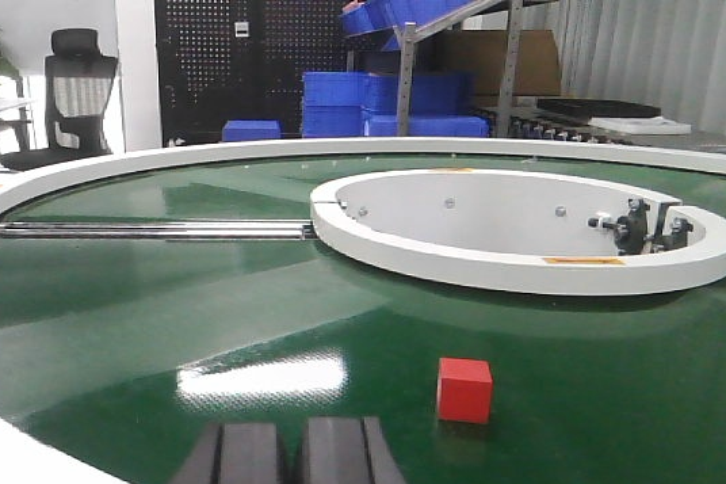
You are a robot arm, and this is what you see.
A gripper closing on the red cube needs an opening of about 3.7 centimetres.
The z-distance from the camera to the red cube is 47.9 centimetres.
